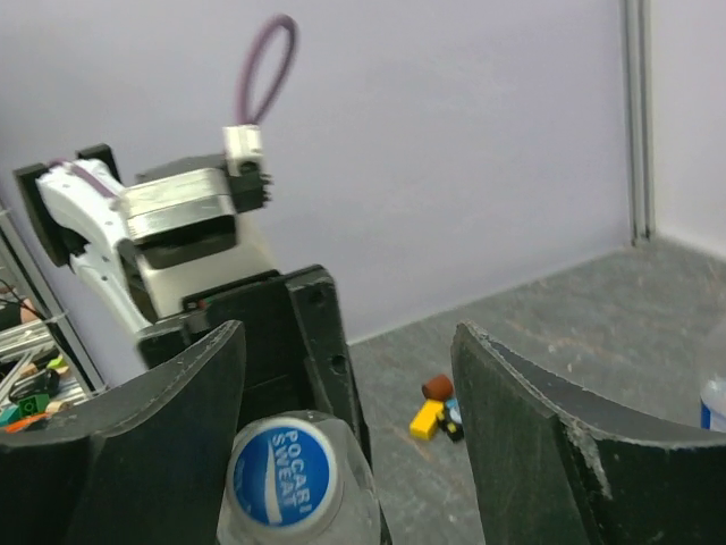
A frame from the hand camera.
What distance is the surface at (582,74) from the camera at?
81.1 cm

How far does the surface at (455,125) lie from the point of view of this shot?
79.7 cm

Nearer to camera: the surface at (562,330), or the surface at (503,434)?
The surface at (503,434)

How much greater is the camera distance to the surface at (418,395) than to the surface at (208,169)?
44.6 cm

